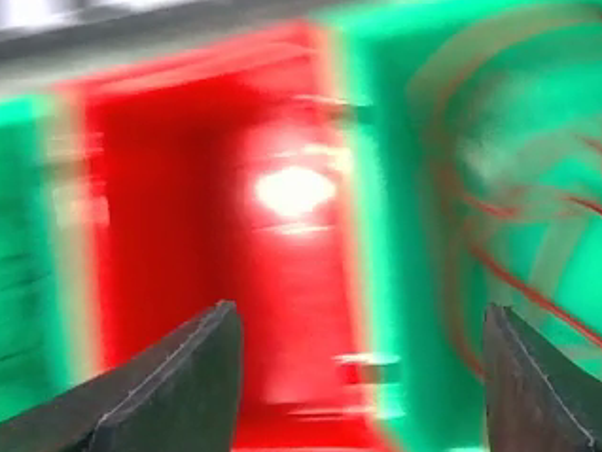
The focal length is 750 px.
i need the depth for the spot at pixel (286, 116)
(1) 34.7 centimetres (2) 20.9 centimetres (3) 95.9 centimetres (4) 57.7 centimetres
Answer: 1
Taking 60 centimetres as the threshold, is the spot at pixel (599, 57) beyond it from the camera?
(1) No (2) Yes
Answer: 1
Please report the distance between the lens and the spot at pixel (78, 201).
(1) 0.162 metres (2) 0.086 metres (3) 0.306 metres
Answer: 3
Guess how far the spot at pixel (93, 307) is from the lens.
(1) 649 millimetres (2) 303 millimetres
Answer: 2
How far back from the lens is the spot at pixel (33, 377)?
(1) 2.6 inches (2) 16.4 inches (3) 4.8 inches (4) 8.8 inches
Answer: 2
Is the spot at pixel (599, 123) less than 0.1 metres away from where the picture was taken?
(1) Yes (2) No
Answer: 2
